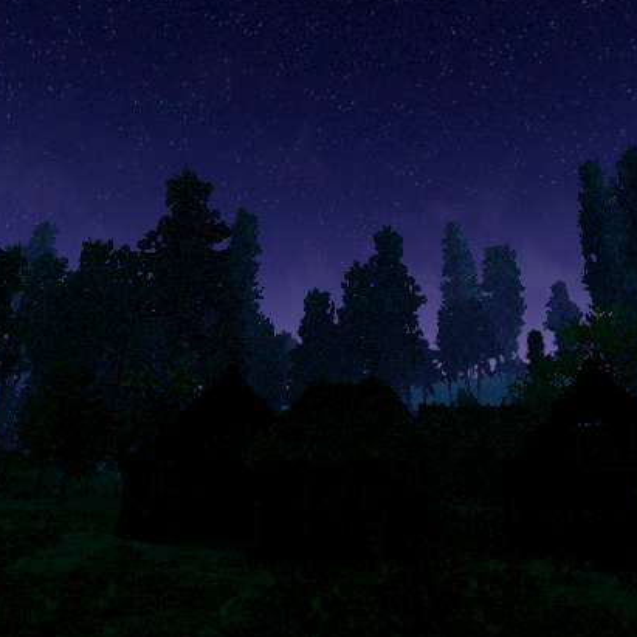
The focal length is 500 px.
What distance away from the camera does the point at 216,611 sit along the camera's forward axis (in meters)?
11.5

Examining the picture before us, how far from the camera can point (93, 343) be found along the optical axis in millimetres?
79837

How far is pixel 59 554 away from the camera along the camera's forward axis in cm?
1708

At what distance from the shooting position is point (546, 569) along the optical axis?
13671mm

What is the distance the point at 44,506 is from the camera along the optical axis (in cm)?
3581

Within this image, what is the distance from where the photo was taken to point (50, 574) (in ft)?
48.4

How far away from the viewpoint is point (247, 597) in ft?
39.6

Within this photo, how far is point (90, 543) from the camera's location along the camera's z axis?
61.3 feet
